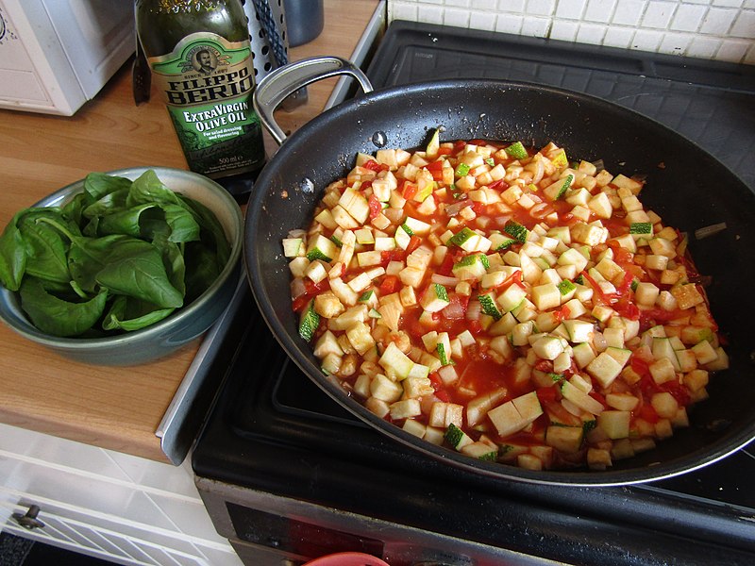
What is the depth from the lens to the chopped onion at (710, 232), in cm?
46.8
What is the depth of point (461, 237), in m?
0.466
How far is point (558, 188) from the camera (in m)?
0.505
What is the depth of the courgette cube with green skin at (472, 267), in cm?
45.1
